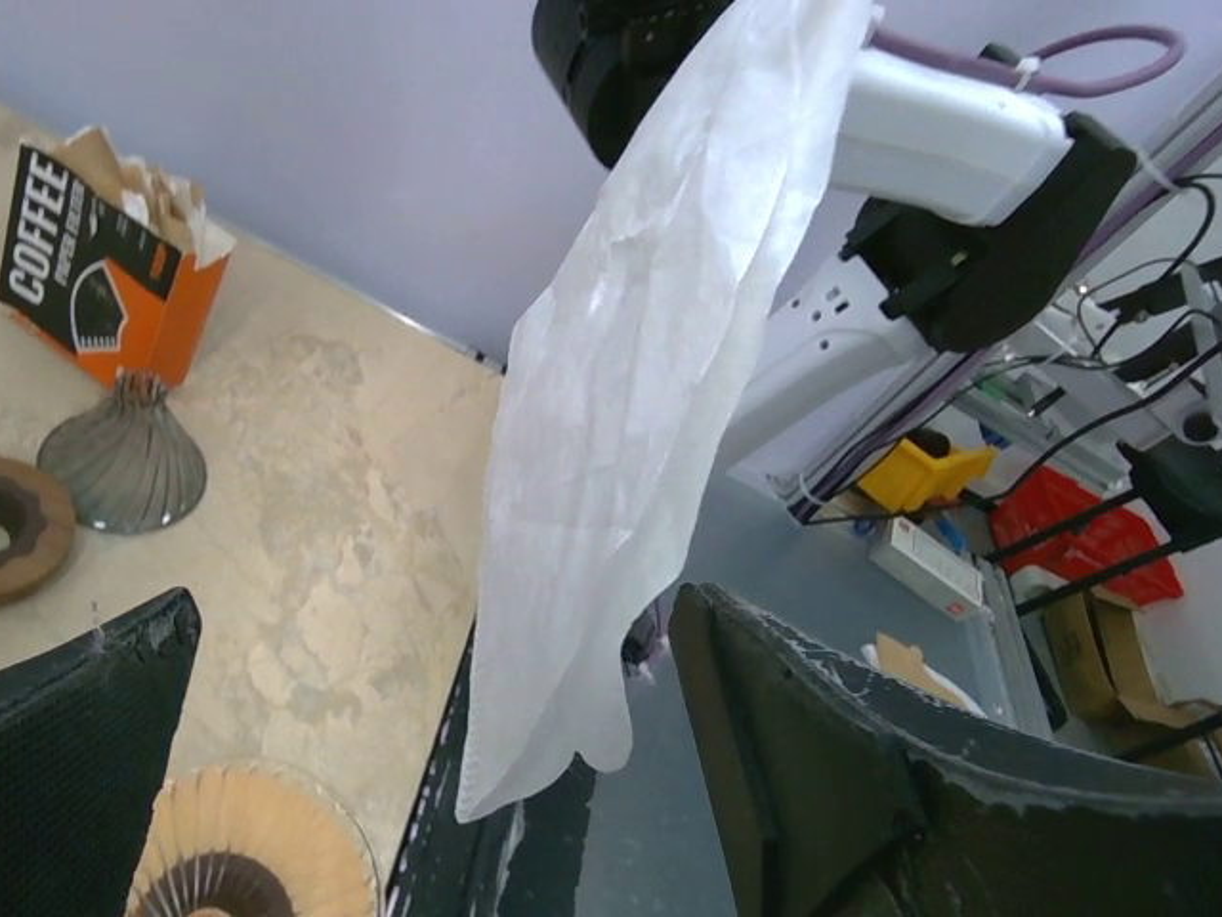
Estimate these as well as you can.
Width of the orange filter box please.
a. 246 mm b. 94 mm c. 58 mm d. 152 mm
d
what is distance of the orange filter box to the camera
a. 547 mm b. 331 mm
a
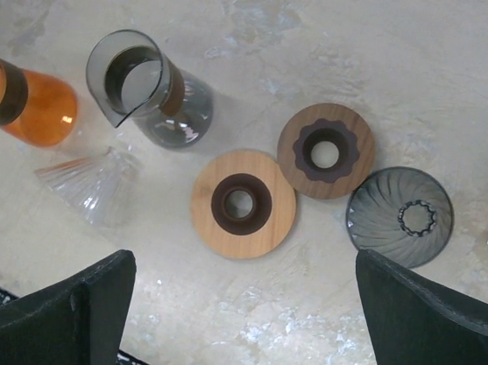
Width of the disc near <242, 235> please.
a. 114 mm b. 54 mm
a
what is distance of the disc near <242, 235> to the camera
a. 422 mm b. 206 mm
a
